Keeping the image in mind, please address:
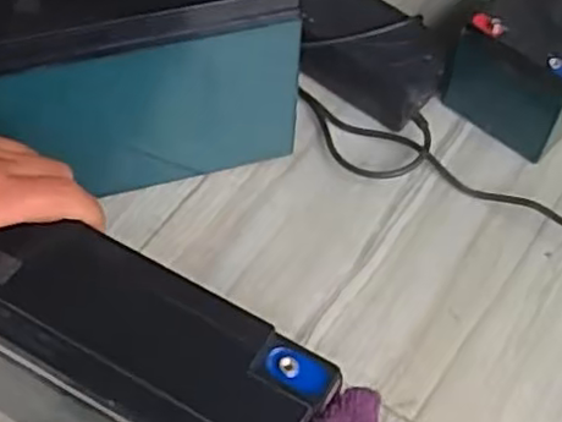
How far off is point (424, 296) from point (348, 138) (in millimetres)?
156

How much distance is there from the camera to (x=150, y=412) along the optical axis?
0.369 m

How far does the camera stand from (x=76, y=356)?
1.245 feet

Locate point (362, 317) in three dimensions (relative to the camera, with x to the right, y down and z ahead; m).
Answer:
(0.059, 0.077, 0.577)

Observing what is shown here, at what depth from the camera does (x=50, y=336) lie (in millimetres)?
383

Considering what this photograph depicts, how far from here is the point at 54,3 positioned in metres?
0.511

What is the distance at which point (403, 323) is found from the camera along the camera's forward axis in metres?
0.578

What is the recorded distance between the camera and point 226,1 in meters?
0.517

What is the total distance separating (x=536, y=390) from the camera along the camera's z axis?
21.59 inches

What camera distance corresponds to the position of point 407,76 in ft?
2.125

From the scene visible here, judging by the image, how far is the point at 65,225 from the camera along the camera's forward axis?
41.4 centimetres

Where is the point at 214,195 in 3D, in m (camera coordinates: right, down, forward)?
(-0.052, -0.012, 0.645)

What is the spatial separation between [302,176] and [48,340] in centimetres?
31.2

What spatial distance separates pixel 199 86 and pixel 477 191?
24.0 cm

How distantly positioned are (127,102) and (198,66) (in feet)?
0.215

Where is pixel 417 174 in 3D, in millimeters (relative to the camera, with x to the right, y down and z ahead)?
(110, -29, 649)
